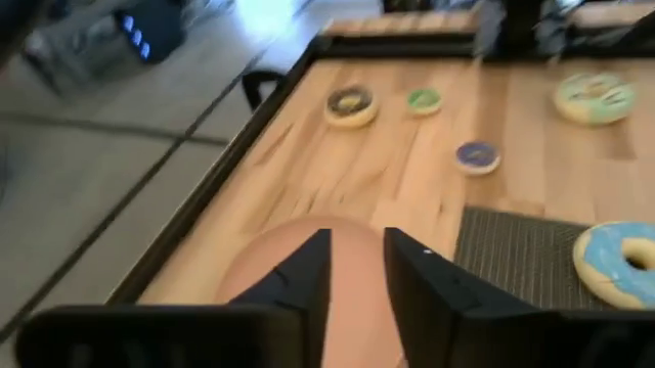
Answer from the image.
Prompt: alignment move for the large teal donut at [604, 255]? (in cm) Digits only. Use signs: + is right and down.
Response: 21.7, 9.0

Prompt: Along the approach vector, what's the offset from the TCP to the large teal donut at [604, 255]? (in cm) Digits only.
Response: 14.1

